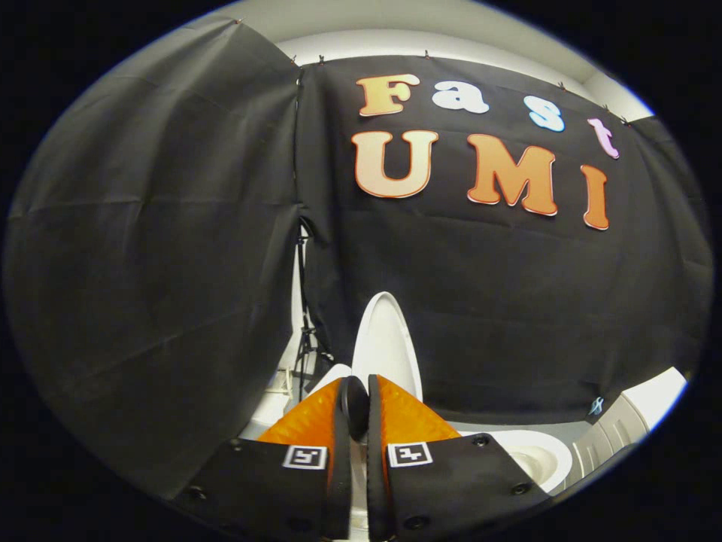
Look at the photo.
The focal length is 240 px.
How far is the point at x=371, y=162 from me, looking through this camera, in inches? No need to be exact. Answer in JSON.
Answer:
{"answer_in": 35}
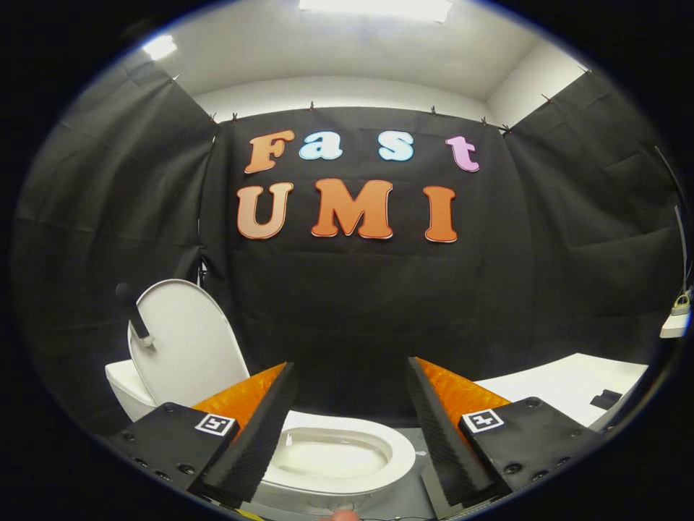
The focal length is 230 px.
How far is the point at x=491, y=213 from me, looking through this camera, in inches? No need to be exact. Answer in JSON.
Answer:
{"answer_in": 43}
